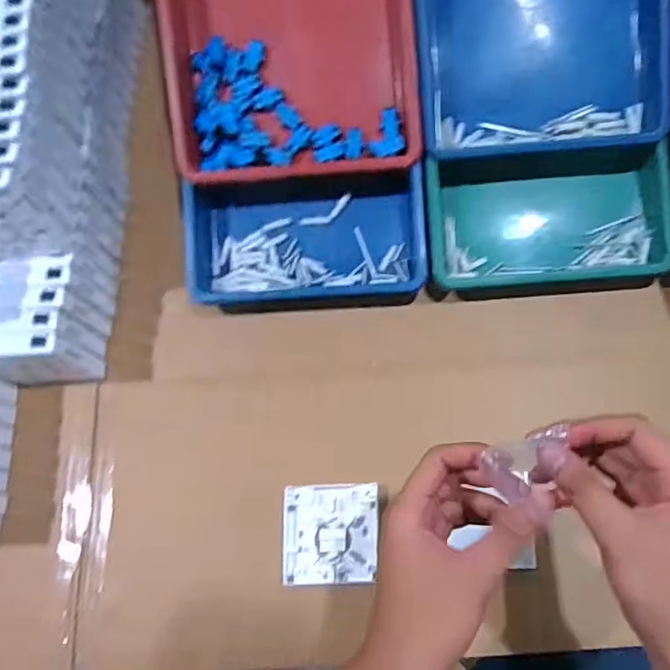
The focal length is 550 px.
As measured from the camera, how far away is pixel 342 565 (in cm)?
48.1

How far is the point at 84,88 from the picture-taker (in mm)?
593

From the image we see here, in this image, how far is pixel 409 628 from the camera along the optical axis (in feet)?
0.963

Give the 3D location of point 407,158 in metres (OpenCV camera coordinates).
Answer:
(0.077, -0.169, 0.549)

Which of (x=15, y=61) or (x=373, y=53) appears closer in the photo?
(x=15, y=61)

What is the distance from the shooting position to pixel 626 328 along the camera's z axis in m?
0.561

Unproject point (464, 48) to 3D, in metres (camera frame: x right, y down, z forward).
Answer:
(0.138, -0.288, 0.575)

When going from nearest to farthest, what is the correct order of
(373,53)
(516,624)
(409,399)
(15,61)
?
1. (516,624)
2. (15,61)
3. (373,53)
4. (409,399)

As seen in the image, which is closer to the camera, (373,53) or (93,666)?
(93,666)

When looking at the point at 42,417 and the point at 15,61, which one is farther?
the point at 42,417

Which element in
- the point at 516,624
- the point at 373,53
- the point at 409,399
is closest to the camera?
the point at 516,624

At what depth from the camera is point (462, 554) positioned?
301mm

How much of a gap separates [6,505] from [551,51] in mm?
704

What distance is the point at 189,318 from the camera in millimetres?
601

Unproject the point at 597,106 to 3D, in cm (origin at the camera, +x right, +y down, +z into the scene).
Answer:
(27.3, -23.0, 55.4)

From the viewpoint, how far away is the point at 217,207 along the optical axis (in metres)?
0.625

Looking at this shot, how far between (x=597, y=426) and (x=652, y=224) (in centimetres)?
33.7

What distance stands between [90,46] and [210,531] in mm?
505

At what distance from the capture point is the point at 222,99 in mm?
590

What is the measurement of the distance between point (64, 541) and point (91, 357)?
0.178 metres

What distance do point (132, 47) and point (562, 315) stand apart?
59.2 centimetres

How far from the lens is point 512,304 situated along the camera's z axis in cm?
61.2

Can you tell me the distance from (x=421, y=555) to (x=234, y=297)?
1.138ft
